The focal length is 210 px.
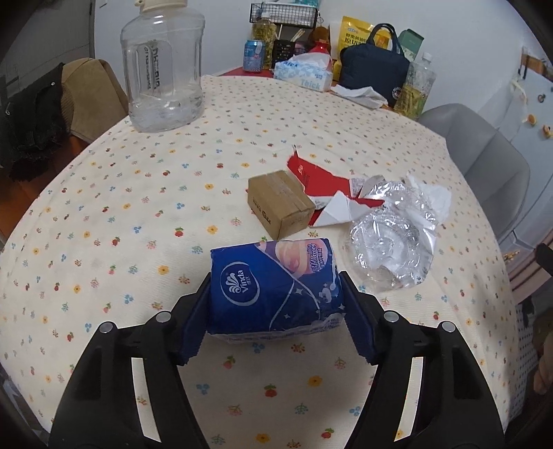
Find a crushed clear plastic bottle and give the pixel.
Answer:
(390, 241)

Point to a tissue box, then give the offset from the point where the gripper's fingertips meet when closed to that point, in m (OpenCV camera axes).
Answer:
[304, 74], offset (0.069, -0.393, 0.295)

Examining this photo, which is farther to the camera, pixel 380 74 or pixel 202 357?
pixel 380 74

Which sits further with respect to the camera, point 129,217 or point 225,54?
point 225,54

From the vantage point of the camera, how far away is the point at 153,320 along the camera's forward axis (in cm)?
6.7

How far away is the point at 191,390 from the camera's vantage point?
3.26 inches

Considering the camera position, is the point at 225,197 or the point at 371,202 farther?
the point at 225,197

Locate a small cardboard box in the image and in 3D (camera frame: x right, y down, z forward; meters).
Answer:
[280,204], at (0.003, -0.012, 0.145)

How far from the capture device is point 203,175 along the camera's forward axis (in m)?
0.194

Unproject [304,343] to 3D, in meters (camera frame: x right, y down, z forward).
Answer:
(0.017, 0.073, 0.111)

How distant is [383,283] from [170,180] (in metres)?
0.208

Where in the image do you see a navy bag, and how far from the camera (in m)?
[373, 74], 0.479 m

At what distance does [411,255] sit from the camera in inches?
5.14

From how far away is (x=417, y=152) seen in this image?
32.6 cm

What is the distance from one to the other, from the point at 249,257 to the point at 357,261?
0.292 feet

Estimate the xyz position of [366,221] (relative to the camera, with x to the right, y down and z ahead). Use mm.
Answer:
(68, 0, 151)

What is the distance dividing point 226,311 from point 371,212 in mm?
124

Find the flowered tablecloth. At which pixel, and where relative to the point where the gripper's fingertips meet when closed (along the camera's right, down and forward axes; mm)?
(138, 214), offset (-118, -40, 23)

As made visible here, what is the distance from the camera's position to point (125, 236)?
139mm

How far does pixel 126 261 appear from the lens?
0.413ft

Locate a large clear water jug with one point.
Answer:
(162, 65)

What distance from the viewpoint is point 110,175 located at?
0.591 feet

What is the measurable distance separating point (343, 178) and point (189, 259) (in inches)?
6.74
